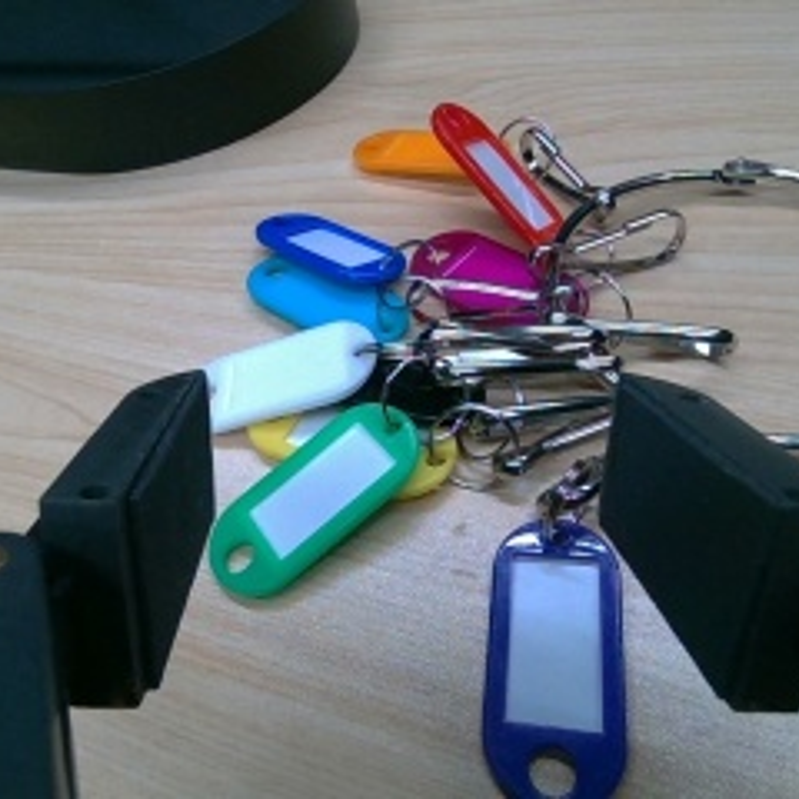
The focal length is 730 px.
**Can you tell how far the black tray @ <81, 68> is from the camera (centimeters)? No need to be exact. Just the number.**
29

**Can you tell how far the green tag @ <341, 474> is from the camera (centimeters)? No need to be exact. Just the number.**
14

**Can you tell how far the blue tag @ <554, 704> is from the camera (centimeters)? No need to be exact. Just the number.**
11

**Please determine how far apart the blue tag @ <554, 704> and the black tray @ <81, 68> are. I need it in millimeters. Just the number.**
293

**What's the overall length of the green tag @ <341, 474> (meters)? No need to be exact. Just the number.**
0.05

